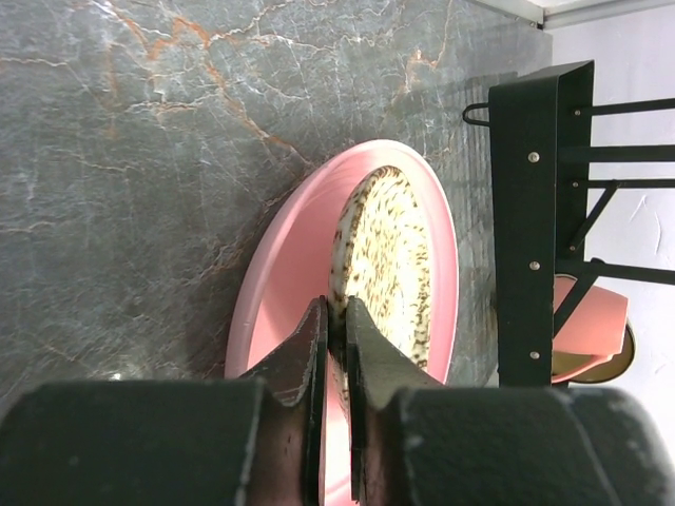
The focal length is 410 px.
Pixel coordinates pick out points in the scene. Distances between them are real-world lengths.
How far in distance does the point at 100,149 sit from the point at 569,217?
0.613m

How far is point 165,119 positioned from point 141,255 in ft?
0.147

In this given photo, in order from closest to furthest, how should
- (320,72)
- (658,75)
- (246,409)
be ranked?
(246,409) < (320,72) < (658,75)

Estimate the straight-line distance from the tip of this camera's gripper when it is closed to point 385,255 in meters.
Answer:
0.031

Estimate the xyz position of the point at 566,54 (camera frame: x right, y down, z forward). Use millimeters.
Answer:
(361, -324, 663)

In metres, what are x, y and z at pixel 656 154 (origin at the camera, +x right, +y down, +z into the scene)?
(0.220, -0.070, 0.288)

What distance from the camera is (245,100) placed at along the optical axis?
0.525 ft

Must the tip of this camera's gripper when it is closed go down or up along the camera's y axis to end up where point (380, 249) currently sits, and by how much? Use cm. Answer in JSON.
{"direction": "up", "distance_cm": 2.0}

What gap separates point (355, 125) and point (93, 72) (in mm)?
133

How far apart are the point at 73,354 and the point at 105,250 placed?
3.1 centimetres

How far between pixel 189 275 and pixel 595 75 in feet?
2.429

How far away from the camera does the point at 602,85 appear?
2.138 feet

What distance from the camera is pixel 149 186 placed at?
0.433 feet

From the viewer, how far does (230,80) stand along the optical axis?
15.4cm

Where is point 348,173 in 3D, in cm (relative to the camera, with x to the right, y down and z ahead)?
(0.2, -3.8, 19.7)

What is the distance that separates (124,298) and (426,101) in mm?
237

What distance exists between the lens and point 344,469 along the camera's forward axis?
0.741ft

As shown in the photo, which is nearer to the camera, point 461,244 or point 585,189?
point 461,244

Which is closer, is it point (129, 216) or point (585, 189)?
point (129, 216)

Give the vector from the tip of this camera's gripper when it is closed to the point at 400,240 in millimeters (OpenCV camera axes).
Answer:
(26, -24, 28)

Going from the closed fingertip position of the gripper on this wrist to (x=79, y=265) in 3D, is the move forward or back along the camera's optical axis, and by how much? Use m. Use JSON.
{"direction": "back", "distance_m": 0.032}

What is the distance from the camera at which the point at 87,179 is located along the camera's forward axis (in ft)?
0.382

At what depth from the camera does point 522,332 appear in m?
0.393

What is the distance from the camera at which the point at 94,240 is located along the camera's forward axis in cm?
12.0

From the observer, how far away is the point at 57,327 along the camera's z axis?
0.114 m

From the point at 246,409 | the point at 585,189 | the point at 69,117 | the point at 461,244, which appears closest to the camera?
the point at 246,409
